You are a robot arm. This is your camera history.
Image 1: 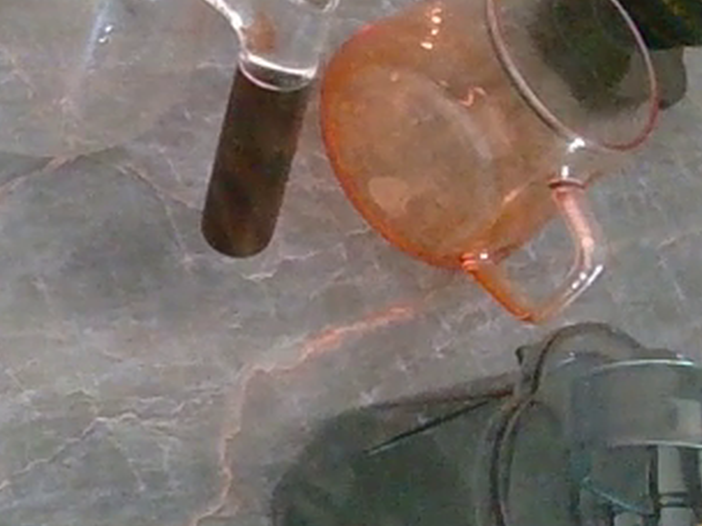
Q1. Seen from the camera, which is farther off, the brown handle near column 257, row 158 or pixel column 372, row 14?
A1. pixel column 372, row 14

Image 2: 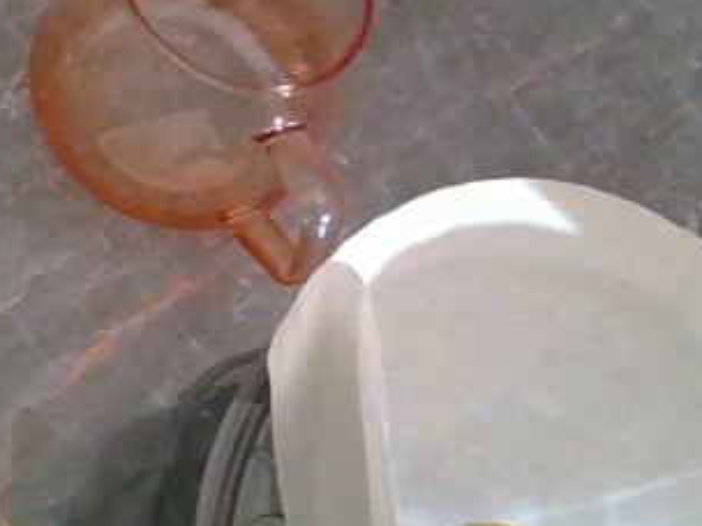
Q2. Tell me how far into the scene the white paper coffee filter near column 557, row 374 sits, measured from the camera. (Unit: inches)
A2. 6.0

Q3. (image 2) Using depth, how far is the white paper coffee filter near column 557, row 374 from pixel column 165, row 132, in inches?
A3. 7.5

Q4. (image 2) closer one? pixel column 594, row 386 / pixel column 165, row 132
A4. pixel column 594, row 386

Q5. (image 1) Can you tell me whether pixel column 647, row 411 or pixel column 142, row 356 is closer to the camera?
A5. pixel column 647, row 411

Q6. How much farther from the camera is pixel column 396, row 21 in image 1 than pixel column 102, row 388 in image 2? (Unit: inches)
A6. 2.0

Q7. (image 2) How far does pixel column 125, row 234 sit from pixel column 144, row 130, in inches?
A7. 1.4

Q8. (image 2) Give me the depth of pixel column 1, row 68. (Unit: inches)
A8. 11.6

